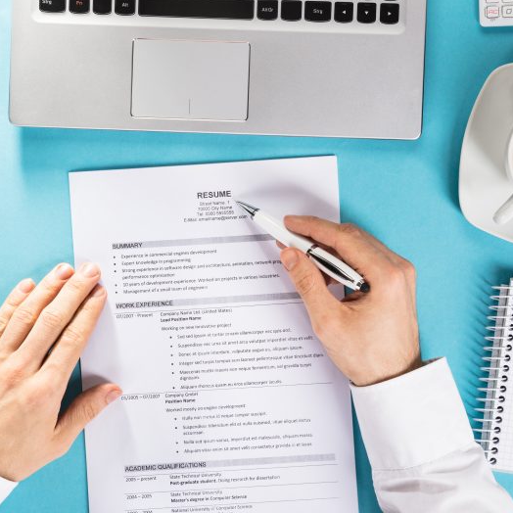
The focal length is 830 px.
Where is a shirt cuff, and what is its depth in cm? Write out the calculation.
Position in the image: (412, 418)
Endpoints: (361, 436), (461, 401)
Size in the image = sqrt((461 - 361)^2 + (436 - 401)^2) = 106 px
Real size: about 8.0 cm
Depth = focal length * real size / size in the image = 830 * 8.0 / 106 = 62.6 cm
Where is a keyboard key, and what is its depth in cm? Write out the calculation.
Position in the image: (197, 7)
Endpoints: (138, 5), (255, 9)
Size in the image = sqrt((255 - 138)^2 + (9 - 5)^2) = 117 px
Real size: about 8.8 cm
Depth = focal length * real size / size in the image = 830 * 8.8 / 117 = 62.4 cm
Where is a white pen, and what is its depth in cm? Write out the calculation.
Position in the image: (308, 249)
Endpoints: (235, 201), (369, 290)
Size in the image = sqrt((369 - 235)^2 + (290 - 201)^2) = 161 px
Real size: about 12.1 cm
Depth = focal length * real size / size in the image = 830 * 12.1 / 161 = 62.4 cm
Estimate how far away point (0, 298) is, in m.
0.672
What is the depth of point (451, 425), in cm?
62.5
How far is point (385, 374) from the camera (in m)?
0.633
